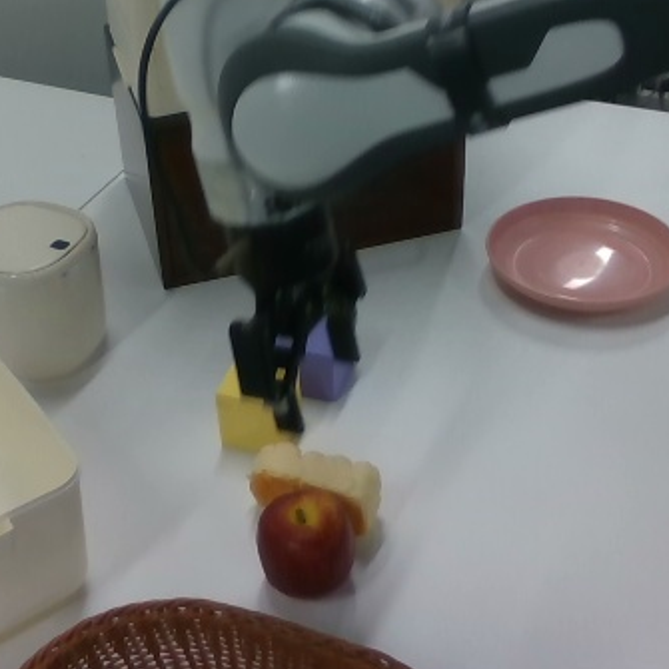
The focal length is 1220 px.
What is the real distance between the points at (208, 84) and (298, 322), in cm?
19.2
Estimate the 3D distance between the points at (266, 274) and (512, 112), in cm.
26.0
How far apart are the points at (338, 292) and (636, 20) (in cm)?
36.7
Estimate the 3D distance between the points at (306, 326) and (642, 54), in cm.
34.6
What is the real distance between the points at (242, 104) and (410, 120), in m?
0.092
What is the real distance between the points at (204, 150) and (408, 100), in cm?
20.0
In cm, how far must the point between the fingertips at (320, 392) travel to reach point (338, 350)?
4.4
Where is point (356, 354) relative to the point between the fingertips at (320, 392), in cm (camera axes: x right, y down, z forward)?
3.0, -2.6, 2.1
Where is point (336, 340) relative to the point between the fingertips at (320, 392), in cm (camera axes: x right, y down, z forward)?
1.5, -3.6, 2.5
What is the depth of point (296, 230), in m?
0.821
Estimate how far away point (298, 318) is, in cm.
85.8
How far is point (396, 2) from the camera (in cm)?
72.4
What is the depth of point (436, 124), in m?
0.637
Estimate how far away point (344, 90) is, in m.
0.643
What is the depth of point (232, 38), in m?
0.754
